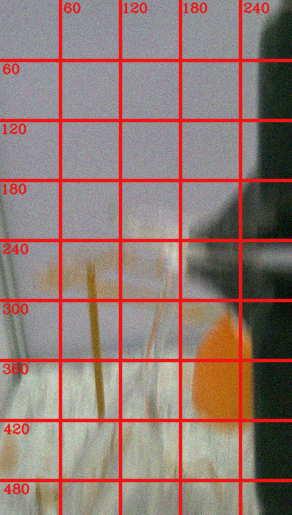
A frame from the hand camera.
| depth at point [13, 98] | 62.7cm |
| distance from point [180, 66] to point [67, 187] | 33.3cm |
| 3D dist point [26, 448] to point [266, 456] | 63.4cm |
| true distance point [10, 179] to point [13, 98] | 15.6cm |
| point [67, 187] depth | 68.9cm |
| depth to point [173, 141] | 68.4cm |
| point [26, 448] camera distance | 55.4cm |
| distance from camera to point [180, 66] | 63.9cm |
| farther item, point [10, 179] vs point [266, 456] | Point [10, 179] |
